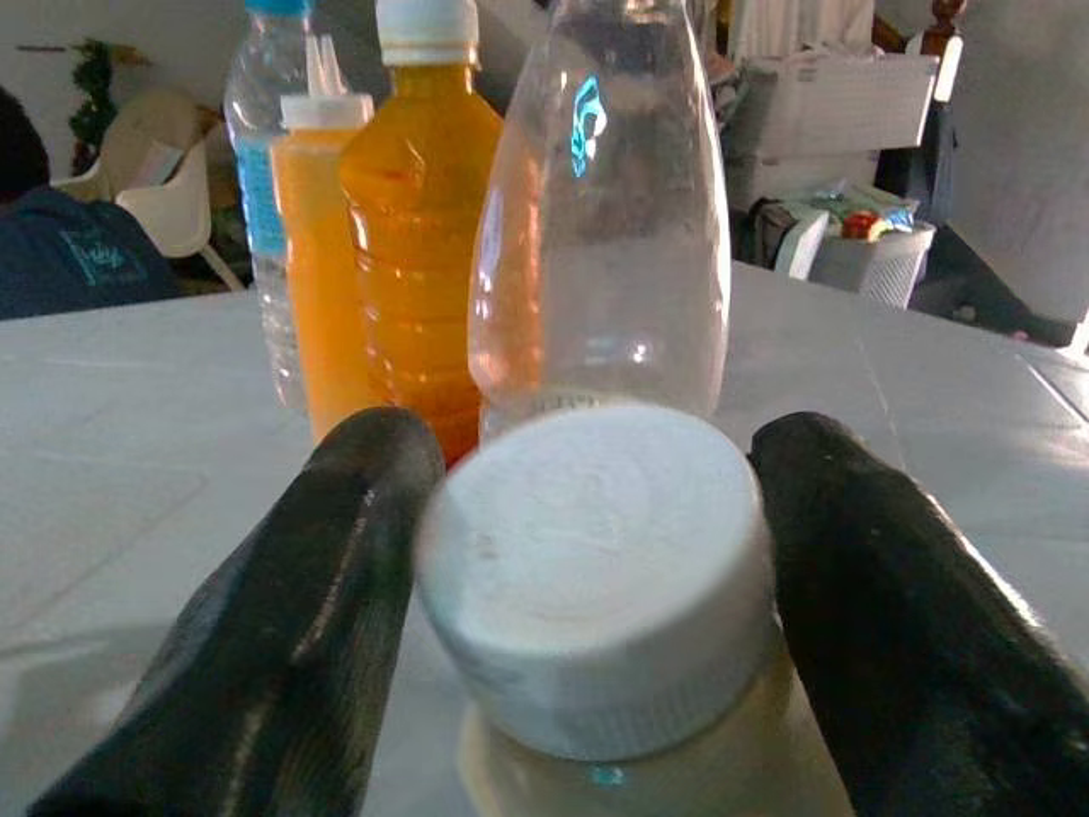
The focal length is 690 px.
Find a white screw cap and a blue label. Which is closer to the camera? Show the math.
White screw cap: pixel (596, 560), depth: about 7.2 cm
Blue label: pixel (256, 165), depth: about 33.1 cm
Comparison: 7.2 < 33.1
Closer to the camera: white screw cap
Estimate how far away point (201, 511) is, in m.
0.313
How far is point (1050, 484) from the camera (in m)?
0.338
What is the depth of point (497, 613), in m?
0.070
